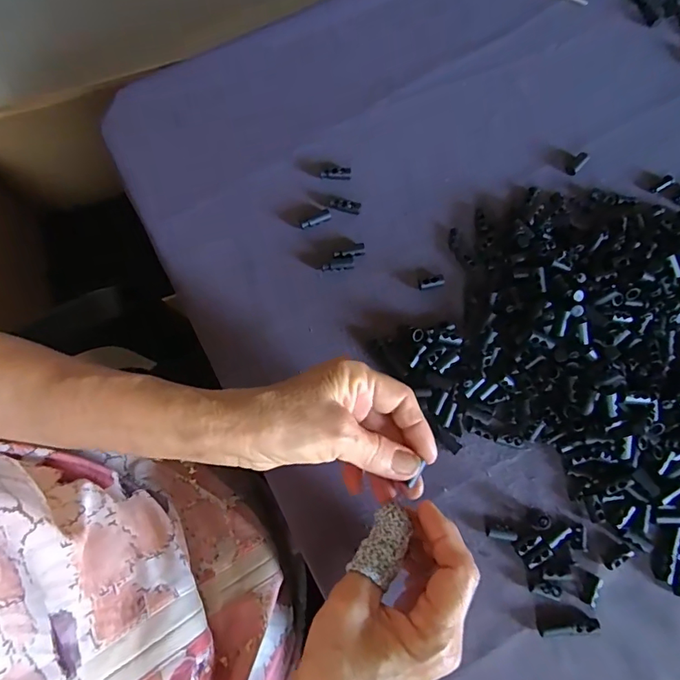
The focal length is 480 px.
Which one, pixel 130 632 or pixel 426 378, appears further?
pixel 426 378

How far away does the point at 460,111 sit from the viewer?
0.404 m

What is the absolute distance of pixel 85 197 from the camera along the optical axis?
886 millimetres

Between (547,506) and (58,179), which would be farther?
(58,179)

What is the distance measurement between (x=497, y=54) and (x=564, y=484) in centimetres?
35.7

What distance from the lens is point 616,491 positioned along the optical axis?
31.4 centimetres

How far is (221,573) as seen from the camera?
0.312m

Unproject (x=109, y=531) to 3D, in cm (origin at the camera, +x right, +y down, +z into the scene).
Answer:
(-12.3, 10.3, 25.9)

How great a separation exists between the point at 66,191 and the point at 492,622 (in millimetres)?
920

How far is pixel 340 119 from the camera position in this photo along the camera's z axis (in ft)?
1.309

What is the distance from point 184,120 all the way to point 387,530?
348 millimetres

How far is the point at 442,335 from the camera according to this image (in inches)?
13.17

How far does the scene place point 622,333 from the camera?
332 millimetres

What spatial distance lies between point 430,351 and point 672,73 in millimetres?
328

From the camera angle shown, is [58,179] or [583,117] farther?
[58,179]

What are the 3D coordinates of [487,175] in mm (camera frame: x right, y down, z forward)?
(117, -131, 385)

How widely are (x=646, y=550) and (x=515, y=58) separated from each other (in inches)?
15.51

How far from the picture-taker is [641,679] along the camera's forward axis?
29.5cm

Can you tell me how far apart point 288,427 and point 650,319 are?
0.261 metres

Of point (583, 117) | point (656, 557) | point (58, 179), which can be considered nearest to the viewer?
point (656, 557)

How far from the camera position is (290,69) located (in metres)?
0.404

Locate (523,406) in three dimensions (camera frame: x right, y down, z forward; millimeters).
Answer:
(126, 46, 332)

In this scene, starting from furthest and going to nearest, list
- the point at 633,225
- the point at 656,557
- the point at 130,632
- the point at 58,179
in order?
1. the point at 58,179
2. the point at 633,225
3. the point at 656,557
4. the point at 130,632
